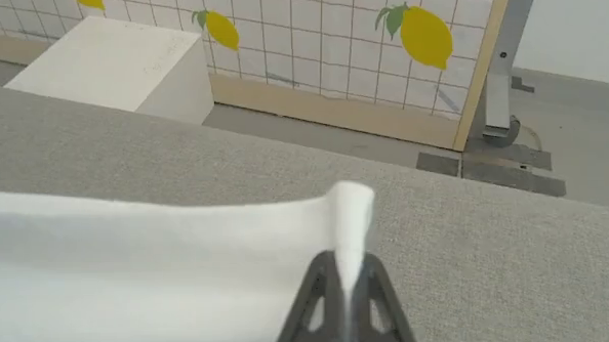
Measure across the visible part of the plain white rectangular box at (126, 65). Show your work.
Physical size ≈ 26.7 cm
Edges: (45, 50), (208, 81)
Size in the image = √((208 - 45)² + (81 - 50)²) = 166 px
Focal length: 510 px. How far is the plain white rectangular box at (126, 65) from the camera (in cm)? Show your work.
Distance = focal length · physical size / size in the image = 510 · 26.7 / 166 = 82.0 cm
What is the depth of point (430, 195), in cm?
33.2
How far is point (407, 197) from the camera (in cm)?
32.9
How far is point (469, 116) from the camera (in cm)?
83.6
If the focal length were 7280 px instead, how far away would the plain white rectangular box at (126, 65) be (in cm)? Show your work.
Distance = focal length · physical size / size in the image = 7280 · 26.7 / 166 = 1170.9 cm
